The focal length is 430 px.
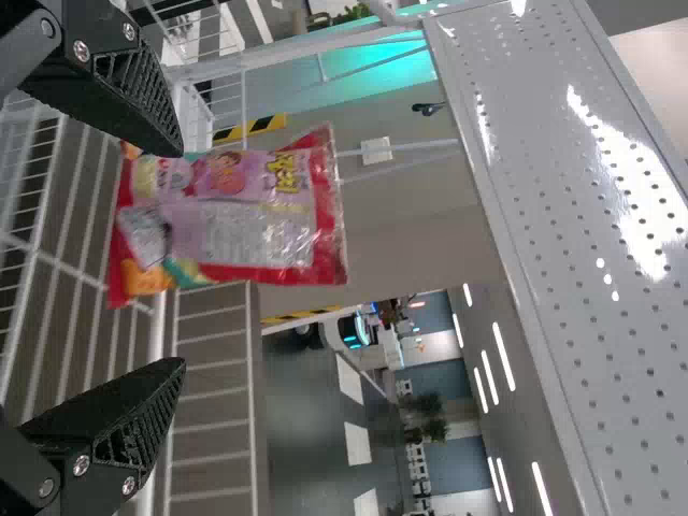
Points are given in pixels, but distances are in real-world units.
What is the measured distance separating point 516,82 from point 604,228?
0.197 meters

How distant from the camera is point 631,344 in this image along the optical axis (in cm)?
33.9

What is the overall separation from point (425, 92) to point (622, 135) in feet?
4.903

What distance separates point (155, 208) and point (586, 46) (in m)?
0.494

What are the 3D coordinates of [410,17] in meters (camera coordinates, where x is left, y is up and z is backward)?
(-0.079, 0.309, -0.544)

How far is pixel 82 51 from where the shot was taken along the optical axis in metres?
0.105

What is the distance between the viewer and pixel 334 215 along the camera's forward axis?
15.84 inches

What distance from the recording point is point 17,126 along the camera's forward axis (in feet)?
1.969

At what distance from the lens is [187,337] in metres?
0.414

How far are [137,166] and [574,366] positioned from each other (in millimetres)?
423

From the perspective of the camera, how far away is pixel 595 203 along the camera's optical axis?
395mm

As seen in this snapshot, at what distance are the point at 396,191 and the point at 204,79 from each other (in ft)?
3.650

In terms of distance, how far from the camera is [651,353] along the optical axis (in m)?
0.334

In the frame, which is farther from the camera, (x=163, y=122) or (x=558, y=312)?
(x=558, y=312)

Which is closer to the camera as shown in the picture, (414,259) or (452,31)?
(452,31)

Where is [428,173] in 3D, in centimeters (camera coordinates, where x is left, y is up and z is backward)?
(-30.6, 31.6, -163.1)

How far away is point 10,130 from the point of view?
1.972ft

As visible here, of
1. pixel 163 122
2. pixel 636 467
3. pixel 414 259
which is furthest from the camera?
pixel 414 259

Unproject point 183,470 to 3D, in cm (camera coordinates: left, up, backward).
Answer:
(14.2, -18.5, -36.1)

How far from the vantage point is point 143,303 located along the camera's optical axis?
1.373 feet

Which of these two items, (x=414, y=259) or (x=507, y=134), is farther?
(x=414, y=259)

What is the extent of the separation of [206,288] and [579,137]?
0.411m

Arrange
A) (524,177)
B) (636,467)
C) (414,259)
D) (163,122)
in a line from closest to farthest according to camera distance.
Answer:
(163,122)
(636,467)
(524,177)
(414,259)
